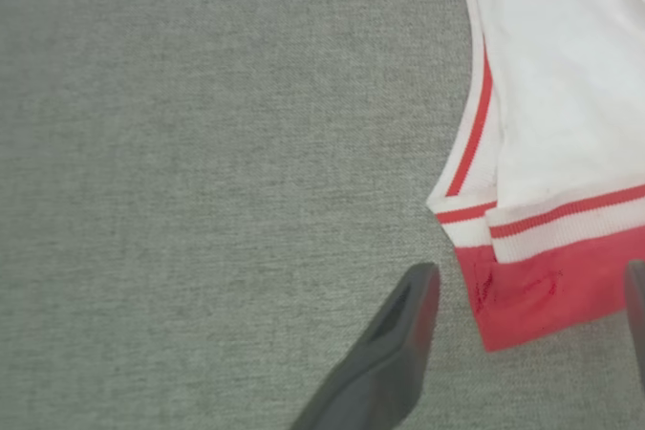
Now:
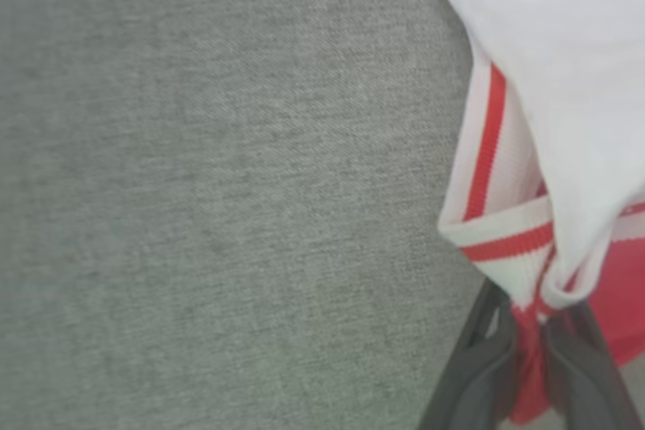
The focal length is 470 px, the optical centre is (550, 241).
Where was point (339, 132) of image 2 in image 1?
[441, 383]
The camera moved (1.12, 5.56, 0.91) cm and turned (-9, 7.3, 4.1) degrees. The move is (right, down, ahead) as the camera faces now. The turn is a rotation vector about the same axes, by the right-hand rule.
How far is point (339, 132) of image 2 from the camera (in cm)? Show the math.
In image 1: (441, 383)
Lens distortion: small
With the camera's turn undone = (441, 383) rotated by (9, -7.3, -4.1) degrees = (389, 319)
Disparity in y = 319 - 132 = 187 px
Pixels from centre = 319 - 241 = 78 px
Depth = (focal length * move down - pixels from centre * move ahead) / disparity = (470 * 5.56 - 78 * 0.91) / 187 = (2613.2 - 70.98) / 187 = 2542.22 / 187 = 13.6 cm
